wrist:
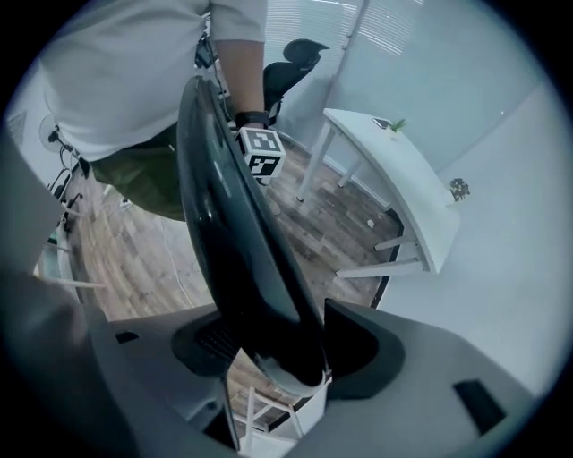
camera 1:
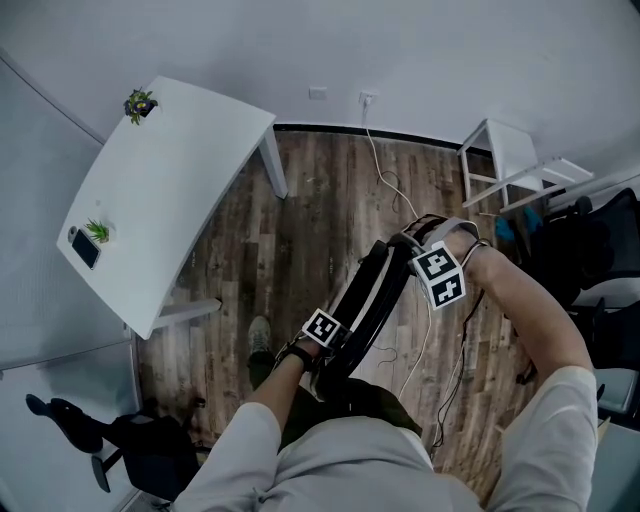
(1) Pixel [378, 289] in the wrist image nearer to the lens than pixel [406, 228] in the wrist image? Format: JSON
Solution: {"result": false}
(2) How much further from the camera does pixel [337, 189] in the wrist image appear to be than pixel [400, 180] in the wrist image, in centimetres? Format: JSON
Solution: {"result_cm": 90.9}
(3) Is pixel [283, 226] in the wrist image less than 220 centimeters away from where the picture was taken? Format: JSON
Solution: {"result": true}
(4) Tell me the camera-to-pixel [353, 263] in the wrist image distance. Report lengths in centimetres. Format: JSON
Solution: {"result_cm": 107.9}
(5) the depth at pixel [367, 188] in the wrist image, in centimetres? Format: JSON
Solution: {"result_cm": 132.2}
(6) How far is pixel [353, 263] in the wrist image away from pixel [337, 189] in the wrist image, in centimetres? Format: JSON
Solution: {"result_cm": 74.7}
